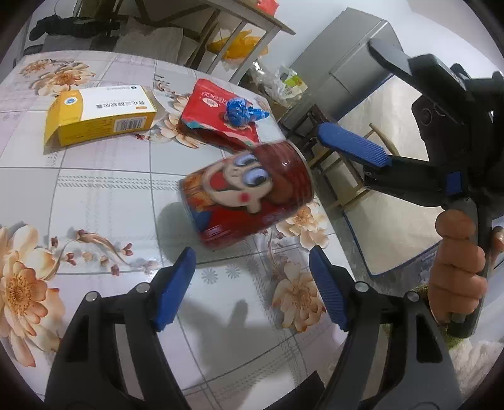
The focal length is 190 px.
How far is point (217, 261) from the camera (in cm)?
16.7
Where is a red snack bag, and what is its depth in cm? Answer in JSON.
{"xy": [203, 113], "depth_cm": 28.6}
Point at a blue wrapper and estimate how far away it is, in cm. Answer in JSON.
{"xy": [238, 114], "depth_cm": 30.4}
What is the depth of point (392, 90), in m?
1.26
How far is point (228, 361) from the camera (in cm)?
11.4
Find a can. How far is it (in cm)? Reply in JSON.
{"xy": [249, 191], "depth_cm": 12.6}
